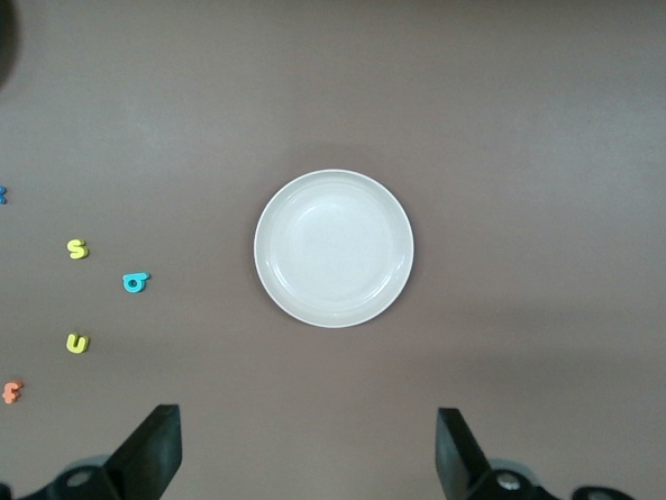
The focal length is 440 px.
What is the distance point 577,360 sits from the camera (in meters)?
0.569

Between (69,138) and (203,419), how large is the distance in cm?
41.1

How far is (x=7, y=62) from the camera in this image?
21.92 inches

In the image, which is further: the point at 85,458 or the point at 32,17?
the point at 85,458

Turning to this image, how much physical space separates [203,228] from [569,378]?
52.6 cm

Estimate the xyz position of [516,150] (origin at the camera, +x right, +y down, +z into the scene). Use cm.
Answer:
(23.2, -12.6, 54.6)

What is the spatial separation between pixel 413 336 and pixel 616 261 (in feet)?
0.922

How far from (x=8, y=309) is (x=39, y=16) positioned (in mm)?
381

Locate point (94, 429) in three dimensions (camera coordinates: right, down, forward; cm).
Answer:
(-33.3, 25.2, 60.4)

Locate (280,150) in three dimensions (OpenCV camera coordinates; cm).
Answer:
(-6.7, -12.7, 55.5)

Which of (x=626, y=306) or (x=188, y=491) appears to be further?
(x=188, y=491)

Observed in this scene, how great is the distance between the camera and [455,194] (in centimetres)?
55.4

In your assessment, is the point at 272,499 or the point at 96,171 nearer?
the point at 96,171

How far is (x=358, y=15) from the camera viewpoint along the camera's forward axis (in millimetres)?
537

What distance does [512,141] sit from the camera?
1.789ft

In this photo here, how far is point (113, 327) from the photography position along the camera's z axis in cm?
58.6

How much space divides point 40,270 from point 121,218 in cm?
13.3

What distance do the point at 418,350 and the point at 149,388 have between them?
1.213ft

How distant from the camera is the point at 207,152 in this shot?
558 mm

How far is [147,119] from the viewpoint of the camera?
0.557 metres

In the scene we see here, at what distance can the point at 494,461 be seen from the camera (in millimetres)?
584
